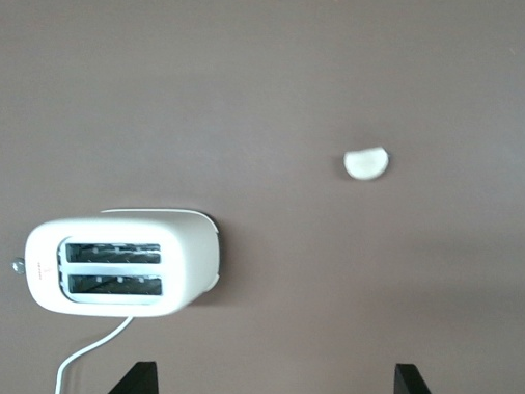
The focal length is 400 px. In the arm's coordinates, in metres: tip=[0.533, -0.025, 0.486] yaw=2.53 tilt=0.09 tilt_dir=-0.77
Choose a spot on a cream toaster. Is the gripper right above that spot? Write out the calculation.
Cream toaster: pixel (123, 264)
Spot straight below the gripper: (321, 250)
Gap right in the image: about -0.267 m
Gap up in the image: about -0.001 m
Image right, in the arm's axes = (cos(yaw), sin(yaw)) = (cos(2.53), sin(2.53)) = (-0.819, 0.574)
Image up, in the arm's axes = (-sin(yaw), cos(yaw)) = (-0.574, -0.819)
Move = gap right * image right + gap up * image up = -0.267 * (-0.819, 0.574) + (-0.001) * (-0.574, -0.819) = (0.219, -0.152) m
Goal = tip + move = (0.533, -0.025) + (0.219, -0.152) = (0.752, -0.177) m
Distance to move = sqrt(0.219^2 + (-0.152)^2) = 0.267 m
Lined up (within 0.02 m)? 0.267 >= 0.02, so no
